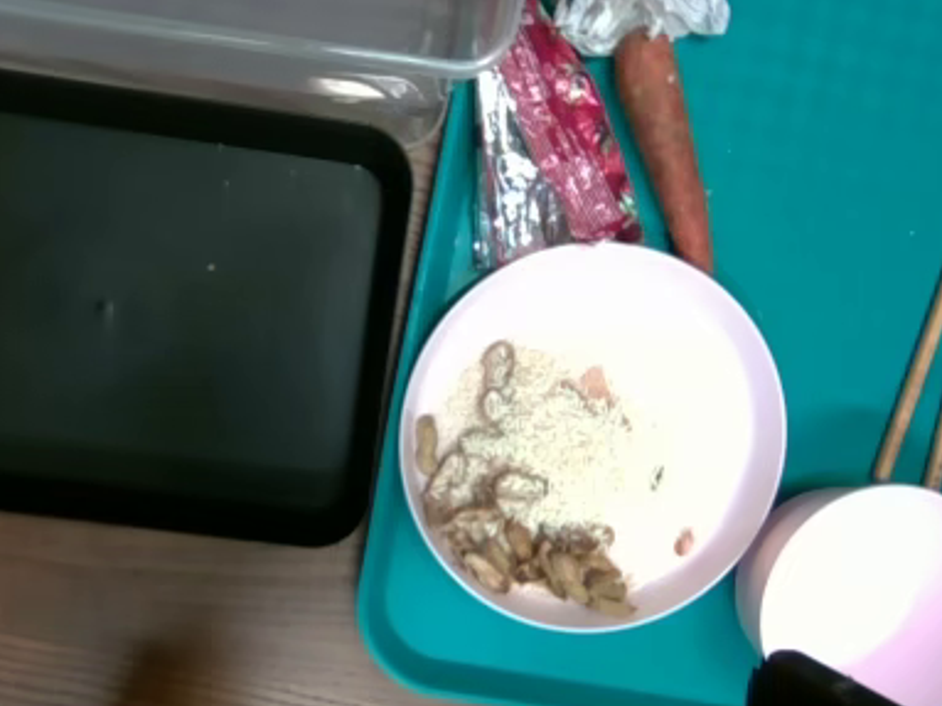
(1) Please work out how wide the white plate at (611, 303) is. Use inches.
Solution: 7.3 in
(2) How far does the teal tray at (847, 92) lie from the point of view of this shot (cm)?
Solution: 38.9 cm
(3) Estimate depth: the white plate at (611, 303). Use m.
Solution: 0.382 m
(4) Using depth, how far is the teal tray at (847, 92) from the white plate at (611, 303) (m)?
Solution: 0.159 m
